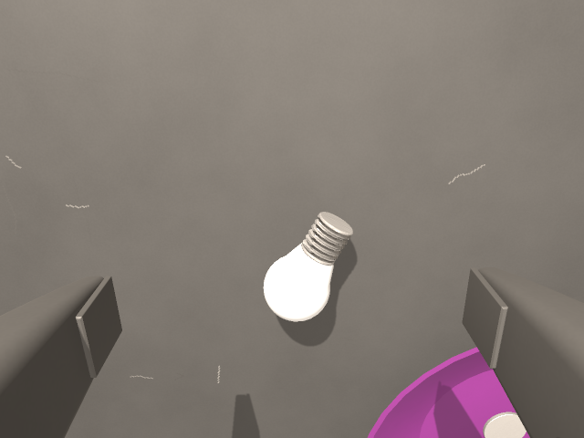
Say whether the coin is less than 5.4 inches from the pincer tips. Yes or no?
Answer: no
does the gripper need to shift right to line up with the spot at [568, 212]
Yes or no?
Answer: yes
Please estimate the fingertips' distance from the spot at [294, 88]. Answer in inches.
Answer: roughly 3.9 inches
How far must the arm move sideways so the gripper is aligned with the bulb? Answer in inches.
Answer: 0.3 inches to the right
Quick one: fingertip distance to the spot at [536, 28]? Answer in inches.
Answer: roughly 5.8 inches
